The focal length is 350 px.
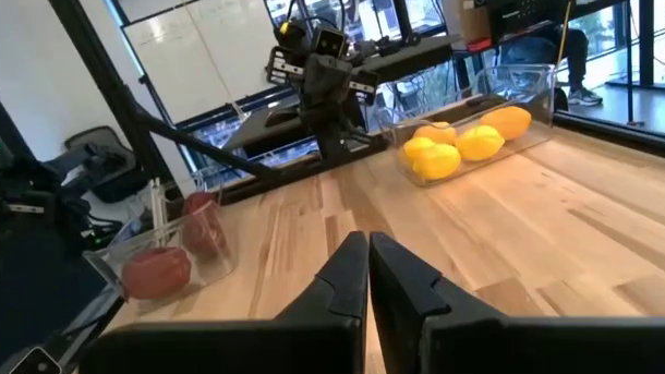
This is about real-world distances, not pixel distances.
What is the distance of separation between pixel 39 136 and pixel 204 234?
3.21 metres

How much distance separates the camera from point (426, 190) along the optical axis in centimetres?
52.6

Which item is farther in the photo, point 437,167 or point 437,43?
point 437,43

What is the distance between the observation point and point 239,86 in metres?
3.12

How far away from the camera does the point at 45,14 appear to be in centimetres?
279.5

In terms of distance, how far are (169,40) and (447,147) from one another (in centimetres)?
316.6

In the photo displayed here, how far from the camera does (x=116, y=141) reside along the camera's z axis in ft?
10.45

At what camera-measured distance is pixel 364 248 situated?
9.2 centimetres

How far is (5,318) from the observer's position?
68.40 inches

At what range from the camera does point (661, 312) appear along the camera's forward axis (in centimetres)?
24.1

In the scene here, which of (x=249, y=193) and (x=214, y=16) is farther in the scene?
(x=214, y=16)

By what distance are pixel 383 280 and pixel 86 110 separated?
3687 millimetres

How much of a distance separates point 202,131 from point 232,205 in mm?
2709

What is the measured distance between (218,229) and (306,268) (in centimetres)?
14.0

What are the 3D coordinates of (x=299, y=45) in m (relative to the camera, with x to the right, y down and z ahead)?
(-0.057, -0.242, 0.603)

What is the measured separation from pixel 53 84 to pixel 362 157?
10.591ft

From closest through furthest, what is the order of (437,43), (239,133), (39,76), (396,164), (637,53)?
(396,164), (437,43), (239,133), (637,53), (39,76)

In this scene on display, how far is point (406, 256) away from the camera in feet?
0.28

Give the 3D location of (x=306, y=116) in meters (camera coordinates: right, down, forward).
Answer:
(-0.051, -0.143, 0.715)

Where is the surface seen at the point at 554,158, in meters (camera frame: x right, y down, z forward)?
(0.307, -0.039, 0.480)

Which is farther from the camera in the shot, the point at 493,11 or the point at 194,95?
the point at 194,95

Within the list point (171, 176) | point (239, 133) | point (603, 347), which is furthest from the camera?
point (239, 133)

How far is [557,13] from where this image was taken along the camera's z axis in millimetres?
2046
